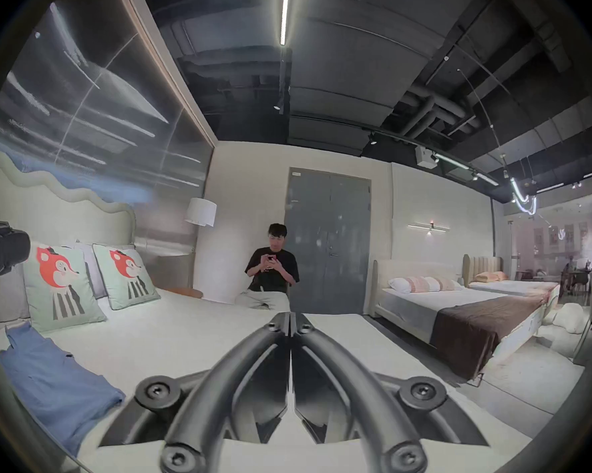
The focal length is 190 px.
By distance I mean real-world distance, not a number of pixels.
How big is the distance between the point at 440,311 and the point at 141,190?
311.0cm

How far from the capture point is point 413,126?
2.842 metres

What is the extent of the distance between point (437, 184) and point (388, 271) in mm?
2295

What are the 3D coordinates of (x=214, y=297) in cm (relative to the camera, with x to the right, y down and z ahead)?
(-126.7, 95.9, 269.6)

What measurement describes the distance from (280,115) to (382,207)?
253.7 cm

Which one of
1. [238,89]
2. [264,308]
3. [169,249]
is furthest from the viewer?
[238,89]

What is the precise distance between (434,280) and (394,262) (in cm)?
75.6

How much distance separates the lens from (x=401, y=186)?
3.144 m

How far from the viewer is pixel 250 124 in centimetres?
309.1

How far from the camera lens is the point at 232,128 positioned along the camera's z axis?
10.101ft

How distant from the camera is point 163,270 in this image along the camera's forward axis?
1.898 m

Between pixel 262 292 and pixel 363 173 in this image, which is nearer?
pixel 262 292

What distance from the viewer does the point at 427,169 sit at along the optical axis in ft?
10.767

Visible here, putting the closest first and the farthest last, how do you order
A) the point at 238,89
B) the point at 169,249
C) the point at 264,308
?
the point at 264,308, the point at 169,249, the point at 238,89

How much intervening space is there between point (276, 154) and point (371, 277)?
2636 millimetres

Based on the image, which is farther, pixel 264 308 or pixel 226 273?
pixel 226 273

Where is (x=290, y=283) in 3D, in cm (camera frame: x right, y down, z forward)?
(-5.1, 48.3, 190.2)

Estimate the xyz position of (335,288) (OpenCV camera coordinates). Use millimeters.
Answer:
(632, 840, 2939)

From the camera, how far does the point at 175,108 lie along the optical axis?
1621mm

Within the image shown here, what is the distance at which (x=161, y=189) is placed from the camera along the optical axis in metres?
1.757

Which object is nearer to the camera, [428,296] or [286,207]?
[428,296]

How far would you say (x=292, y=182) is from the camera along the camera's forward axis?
3040mm

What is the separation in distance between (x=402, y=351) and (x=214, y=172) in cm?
337.9
